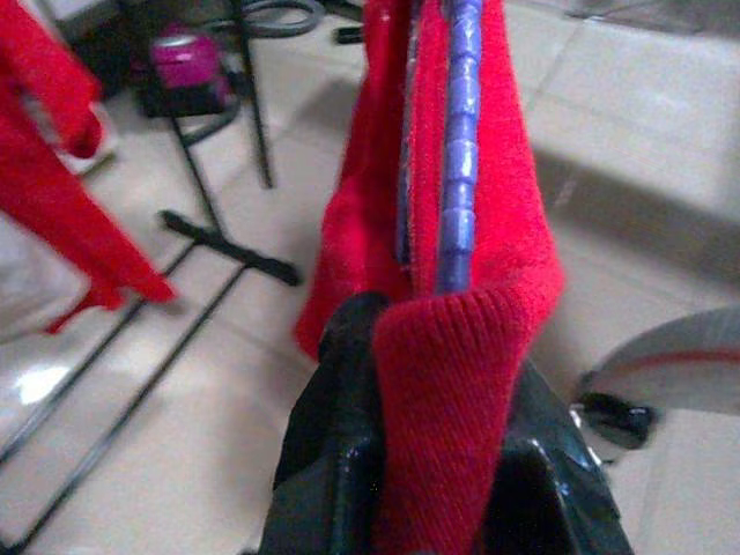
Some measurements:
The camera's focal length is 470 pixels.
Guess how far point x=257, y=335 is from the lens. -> about 0.95 metres
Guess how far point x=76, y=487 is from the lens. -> about 0.80 metres
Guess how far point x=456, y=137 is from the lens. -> about 0.07 metres
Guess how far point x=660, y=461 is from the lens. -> about 0.82 metres
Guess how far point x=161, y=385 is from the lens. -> about 0.89 metres
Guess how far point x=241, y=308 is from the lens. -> about 0.98 metres
